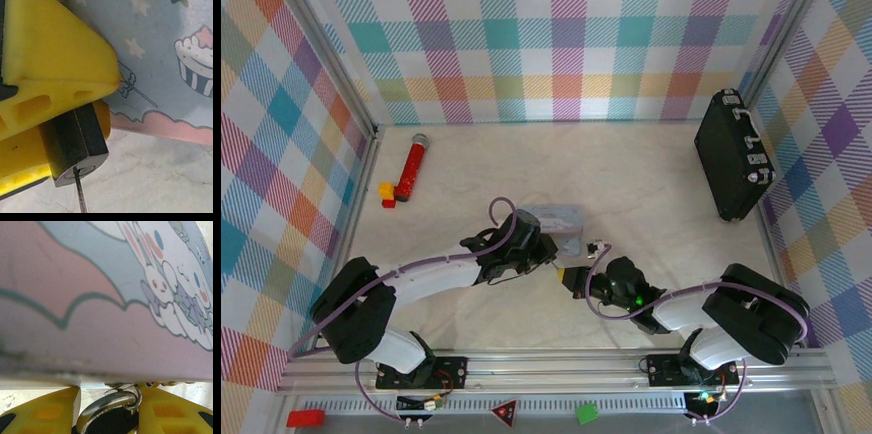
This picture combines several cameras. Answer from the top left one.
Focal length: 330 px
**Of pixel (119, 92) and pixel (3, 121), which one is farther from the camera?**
pixel (119, 92)

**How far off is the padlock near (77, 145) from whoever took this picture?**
0.098 m

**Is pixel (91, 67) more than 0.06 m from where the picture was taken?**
yes

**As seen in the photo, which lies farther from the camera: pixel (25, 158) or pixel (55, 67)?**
pixel (25, 158)

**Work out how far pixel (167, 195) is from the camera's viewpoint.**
0.176 m

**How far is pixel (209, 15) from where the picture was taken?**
0.076 m

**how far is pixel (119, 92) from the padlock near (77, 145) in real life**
0.027 m

